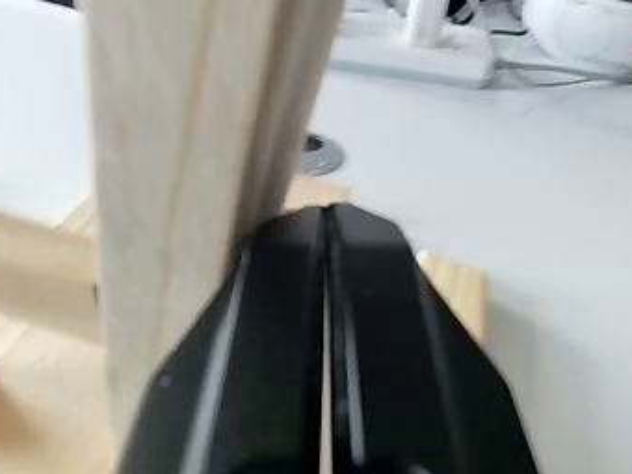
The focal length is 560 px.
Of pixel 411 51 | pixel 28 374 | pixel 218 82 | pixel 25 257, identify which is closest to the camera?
pixel 218 82

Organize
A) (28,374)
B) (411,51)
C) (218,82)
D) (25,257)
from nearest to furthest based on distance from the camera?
(218,82) < (25,257) < (28,374) < (411,51)

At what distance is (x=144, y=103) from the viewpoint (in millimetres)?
75

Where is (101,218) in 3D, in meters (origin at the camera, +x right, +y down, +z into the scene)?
(-0.035, -0.003, 0.090)

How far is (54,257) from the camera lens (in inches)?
4.47

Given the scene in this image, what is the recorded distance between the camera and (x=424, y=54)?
1.632 feet

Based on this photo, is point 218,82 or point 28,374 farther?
point 28,374

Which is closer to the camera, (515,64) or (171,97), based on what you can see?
(171,97)

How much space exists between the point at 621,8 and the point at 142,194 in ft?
1.811

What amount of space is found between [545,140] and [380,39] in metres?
0.174

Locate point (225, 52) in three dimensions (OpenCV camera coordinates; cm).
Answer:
(-1.1, -2.3, 6.9)

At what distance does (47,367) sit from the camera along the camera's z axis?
223mm

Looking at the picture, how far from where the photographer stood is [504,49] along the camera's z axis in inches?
22.79

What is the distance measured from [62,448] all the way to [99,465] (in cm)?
1.5

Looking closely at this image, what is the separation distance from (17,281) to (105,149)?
1.98 inches

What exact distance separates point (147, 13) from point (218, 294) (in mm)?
37

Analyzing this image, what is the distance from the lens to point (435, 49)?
0.504 m

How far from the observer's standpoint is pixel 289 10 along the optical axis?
0.066 m

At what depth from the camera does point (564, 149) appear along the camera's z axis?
43.6 cm

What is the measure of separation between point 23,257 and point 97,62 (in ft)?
0.185

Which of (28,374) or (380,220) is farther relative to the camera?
(28,374)

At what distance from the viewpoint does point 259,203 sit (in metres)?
0.085

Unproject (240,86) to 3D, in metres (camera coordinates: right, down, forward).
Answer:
(-0.010, -0.019, 0.071)
